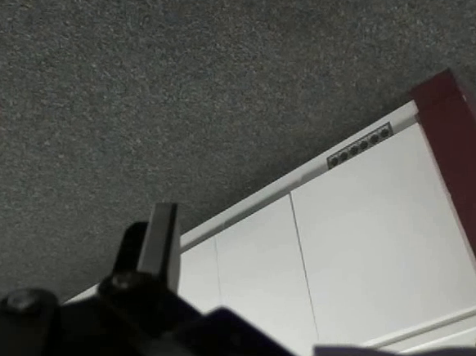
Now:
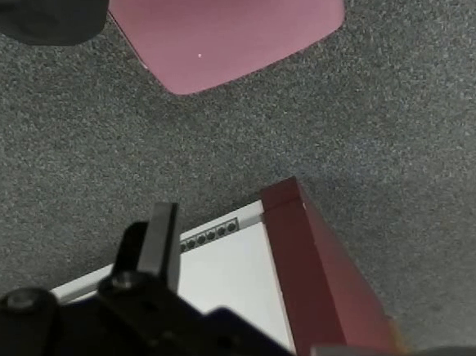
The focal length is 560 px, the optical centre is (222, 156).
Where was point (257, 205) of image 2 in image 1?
[410, 106]
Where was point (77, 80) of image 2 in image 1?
[204, 5]
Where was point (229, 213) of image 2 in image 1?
[380, 119]
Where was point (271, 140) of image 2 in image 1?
[418, 32]
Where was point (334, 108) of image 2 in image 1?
out of view
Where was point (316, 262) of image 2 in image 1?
out of view
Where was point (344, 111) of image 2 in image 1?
out of view
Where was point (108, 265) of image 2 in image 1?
[264, 187]
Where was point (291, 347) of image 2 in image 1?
[467, 248]
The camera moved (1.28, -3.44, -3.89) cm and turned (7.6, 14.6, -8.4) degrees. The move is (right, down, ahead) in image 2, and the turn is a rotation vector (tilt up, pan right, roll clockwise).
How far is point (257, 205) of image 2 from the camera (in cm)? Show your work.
Match in image 1: (410, 106)
Lens distortion: small
Corrected for the turn = (410, 106) rotated by (-7.6, -14.6, 8.4) degrees = (261, 198)
Disparity in y = 198 − 205 = -7 px, too small to triangulate
Estimated depth ≈ 231.6 cm
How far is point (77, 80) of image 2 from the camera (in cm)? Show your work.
Match in image 1: (204, 5)
Lens distortion: small
Corrected for the turn = (204, 5) rotated by (-7.6, -14.6, 8.4) degrees = (77, 67)
Disparity in y = 67 − 80 = -13 px
Pixels from centre = 67 − 156 = -89 px
Depth = (focal length × move down − pixels from centre × move ahead) / disparity = (560 × (-3.44) − (-89) × (-3.89)) / (-13) = (-1926.4 − 346.21) / (-13) = -2272.61 / (-13) = 174.8 cm
